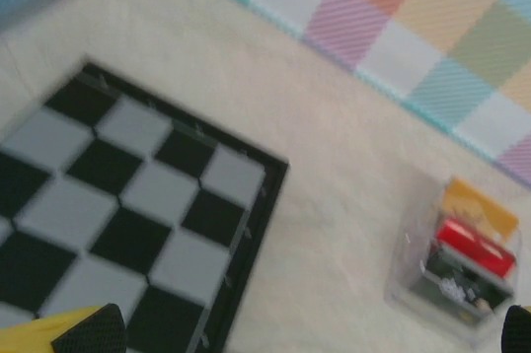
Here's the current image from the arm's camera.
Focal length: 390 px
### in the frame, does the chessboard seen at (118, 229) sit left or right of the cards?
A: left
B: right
A

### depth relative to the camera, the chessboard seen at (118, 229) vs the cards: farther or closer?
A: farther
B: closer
B

